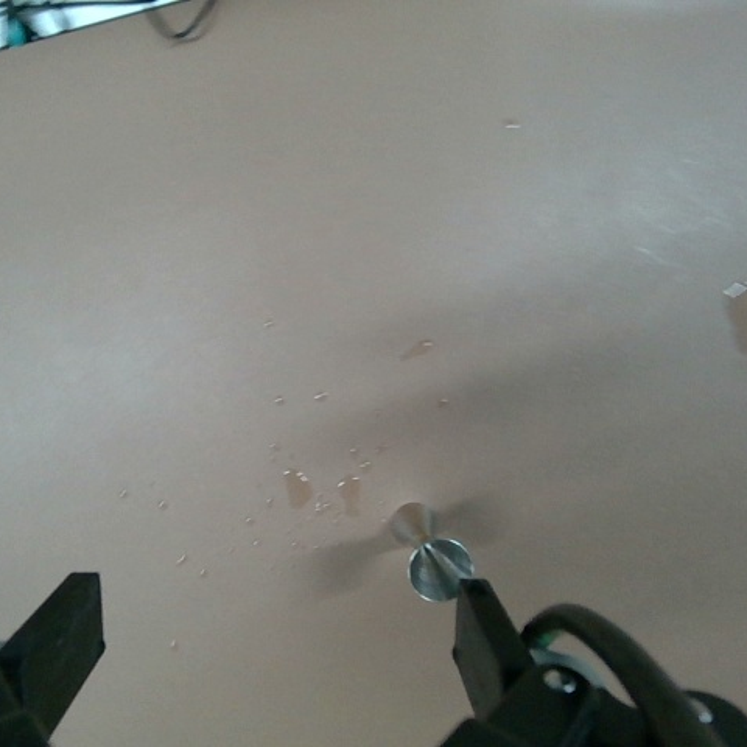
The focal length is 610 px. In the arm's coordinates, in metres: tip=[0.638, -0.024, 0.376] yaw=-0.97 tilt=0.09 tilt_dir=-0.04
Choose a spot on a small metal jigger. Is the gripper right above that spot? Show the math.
Small metal jigger: pixel (448, 553)
Where the gripper would land: (284, 442)
Offset right in the image ≈ 0.123 m
Offset up in the image ≈ -0.077 m
Image right, in the arm's axes = (cos(yaw), sin(yaw)) = (cos(-0.97), sin(-0.97)) = (0.565, -0.825)
Image up, in the arm's axes = (-sin(yaw), cos(yaw)) = (0.825, 0.565)
Move = offset right · image right + offset up · image up = 0.123 · (0.565, -0.825) + (-0.077) · (0.825, 0.565) = (0.006, -0.145) m
Goal = tip + move = (0.638, -0.024) + (0.006, -0.145) = (0.644, -0.169) m
Distance to move = √(0.006² + (-0.145)²) = 0.145 m
Lined up (within 0.02 m)? 0.145 ≥ 0.02, so no
